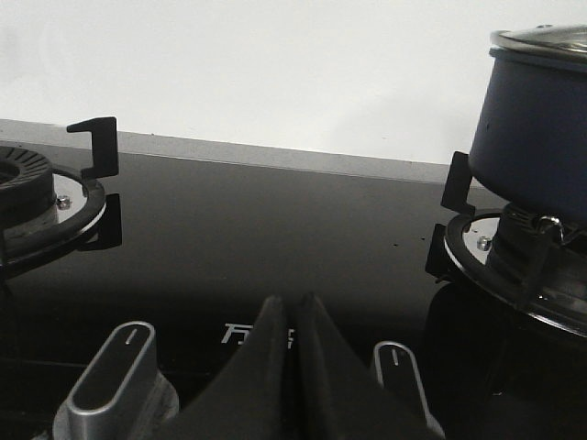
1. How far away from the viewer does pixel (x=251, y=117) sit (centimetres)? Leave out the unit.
55.7
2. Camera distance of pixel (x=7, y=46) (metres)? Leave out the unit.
0.527
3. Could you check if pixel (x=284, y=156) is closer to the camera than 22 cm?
Nope.
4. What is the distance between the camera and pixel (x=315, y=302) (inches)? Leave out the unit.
4.0
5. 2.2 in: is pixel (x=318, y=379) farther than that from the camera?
Yep.
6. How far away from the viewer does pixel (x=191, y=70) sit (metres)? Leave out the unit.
0.534
